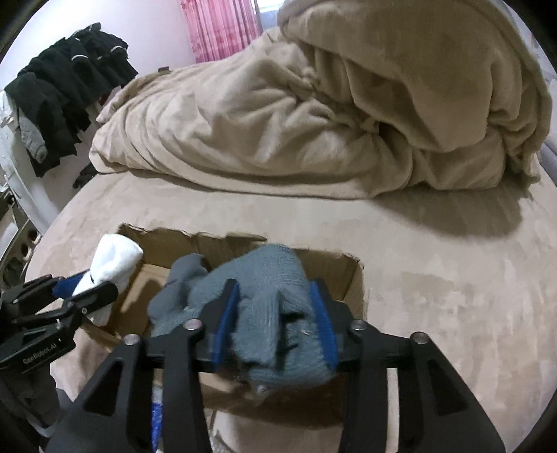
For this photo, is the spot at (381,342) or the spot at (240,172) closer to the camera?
the spot at (381,342)
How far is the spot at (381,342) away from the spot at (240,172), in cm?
30.0cm
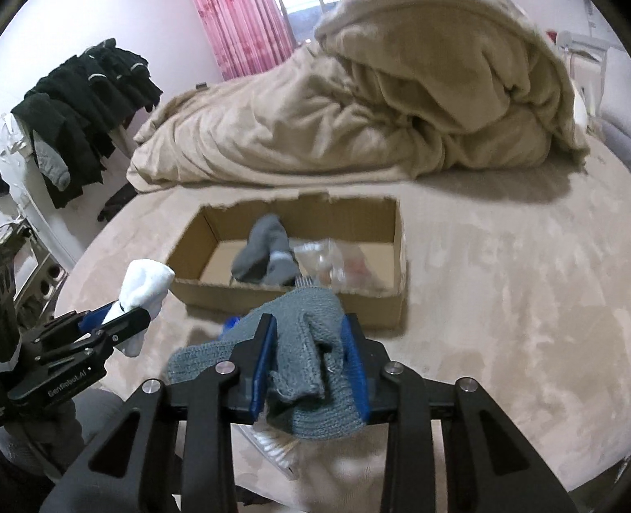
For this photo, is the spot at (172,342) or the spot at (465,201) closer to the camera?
the spot at (172,342)
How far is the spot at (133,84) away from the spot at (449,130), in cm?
185.8cm
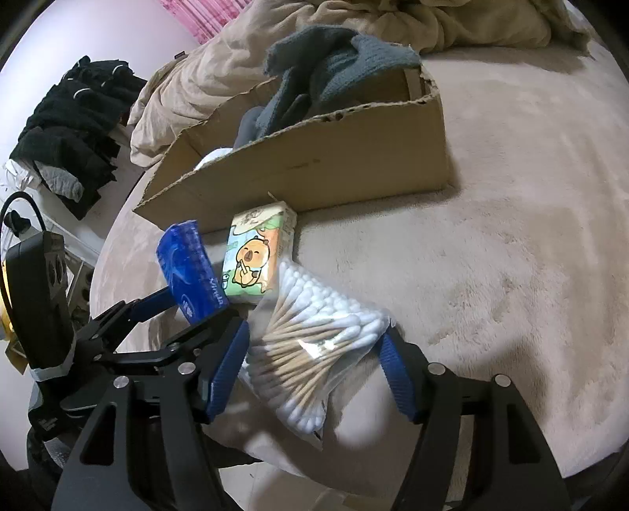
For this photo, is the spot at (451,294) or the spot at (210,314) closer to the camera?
the spot at (451,294)
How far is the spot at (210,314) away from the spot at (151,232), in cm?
27.1cm
